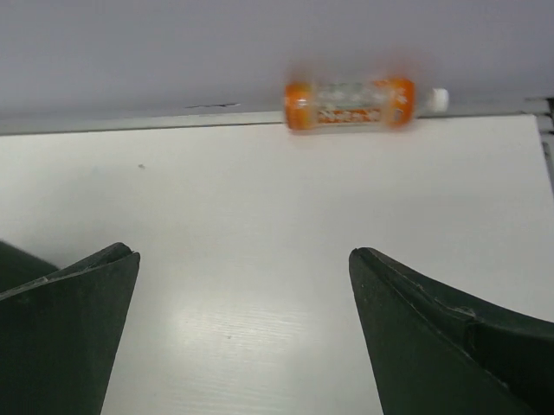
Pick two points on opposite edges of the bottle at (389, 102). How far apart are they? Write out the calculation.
Actual size ≈ 21.6 cm
Edge pixels: (285, 106), (447, 101)
Size in the image = √((447 - 285)² + (106 - 101)²) = 162 px
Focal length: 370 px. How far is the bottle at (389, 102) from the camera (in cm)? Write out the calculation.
Distance from the camera = focal length · actual size / size in the image = 370 · 21.6 / 162 = 49.3 cm
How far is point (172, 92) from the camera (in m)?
0.595
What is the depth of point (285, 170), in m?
0.550
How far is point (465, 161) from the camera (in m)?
0.500
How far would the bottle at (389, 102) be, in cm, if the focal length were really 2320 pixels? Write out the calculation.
Distance from the camera = focal length · actual size / size in the image = 2320 · 21.6 / 162 = 309.3 cm
